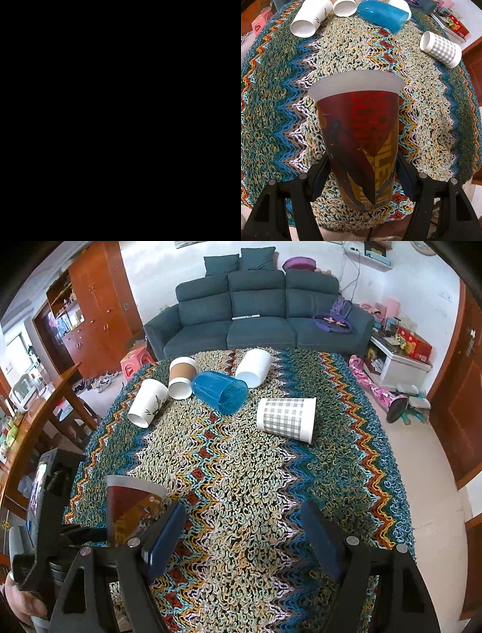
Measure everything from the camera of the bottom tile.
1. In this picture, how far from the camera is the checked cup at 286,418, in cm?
24.8 cm
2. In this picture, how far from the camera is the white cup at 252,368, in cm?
33.9 cm
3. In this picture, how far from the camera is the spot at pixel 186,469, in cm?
28.0 cm
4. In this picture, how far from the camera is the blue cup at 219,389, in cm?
29.2 cm
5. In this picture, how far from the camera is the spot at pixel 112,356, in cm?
181.2 cm
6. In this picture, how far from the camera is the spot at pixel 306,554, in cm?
19.3 cm
